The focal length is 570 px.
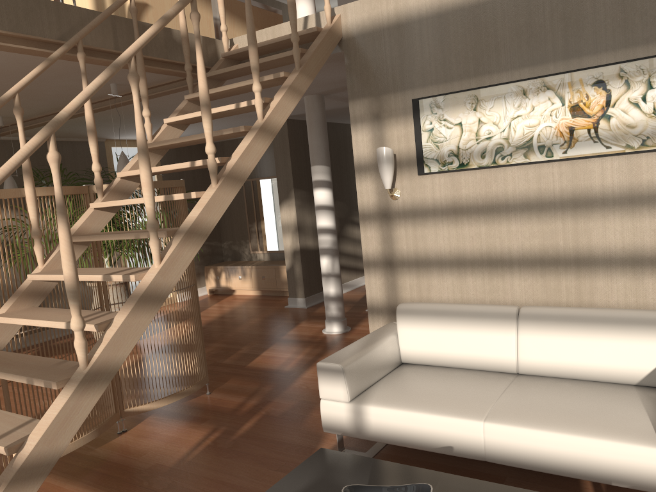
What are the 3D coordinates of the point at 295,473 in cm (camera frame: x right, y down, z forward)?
(-14, 96, 240)

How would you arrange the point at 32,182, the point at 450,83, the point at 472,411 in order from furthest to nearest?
the point at 450,83 > the point at 32,182 > the point at 472,411

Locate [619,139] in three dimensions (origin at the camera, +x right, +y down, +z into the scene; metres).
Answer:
(1.57, -0.58, 3.06)

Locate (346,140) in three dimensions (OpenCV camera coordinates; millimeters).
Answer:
(272, -1518, 8184)

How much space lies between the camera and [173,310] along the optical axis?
789 cm

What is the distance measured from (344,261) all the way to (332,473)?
5733 millimetres

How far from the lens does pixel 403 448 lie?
3169 mm

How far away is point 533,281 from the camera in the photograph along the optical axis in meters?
3.42

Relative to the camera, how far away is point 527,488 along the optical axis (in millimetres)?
2656

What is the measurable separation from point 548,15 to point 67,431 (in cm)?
315

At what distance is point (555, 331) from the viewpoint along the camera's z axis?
9.65ft

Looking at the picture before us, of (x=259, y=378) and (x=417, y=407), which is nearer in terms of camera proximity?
(x=417, y=407)

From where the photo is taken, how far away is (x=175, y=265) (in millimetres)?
2598

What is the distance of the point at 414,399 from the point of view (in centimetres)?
284

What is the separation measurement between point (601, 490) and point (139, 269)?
236 centimetres

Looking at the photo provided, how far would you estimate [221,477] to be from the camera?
120 inches

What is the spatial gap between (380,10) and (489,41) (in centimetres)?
78

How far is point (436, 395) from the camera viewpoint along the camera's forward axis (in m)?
2.85

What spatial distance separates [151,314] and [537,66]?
2.49m

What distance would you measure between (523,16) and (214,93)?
6.45 feet

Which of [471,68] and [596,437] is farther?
[471,68]

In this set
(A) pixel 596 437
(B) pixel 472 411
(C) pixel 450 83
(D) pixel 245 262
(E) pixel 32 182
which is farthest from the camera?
(D) pixel 245 262

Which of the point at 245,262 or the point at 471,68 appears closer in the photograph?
the point at 471,68
